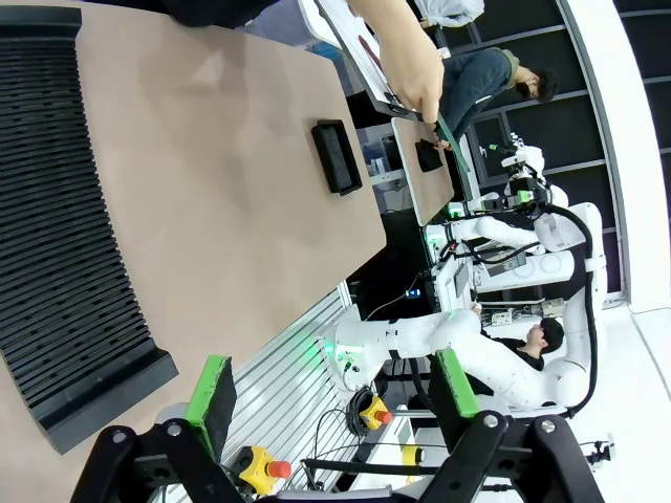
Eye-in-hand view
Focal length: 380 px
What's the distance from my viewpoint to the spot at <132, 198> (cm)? 44.0 cm.
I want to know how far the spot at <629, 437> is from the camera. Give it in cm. 206.5 cm.
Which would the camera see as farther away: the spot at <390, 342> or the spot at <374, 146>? The spot at <374, 146>.
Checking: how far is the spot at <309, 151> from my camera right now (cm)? 84.9 cm.
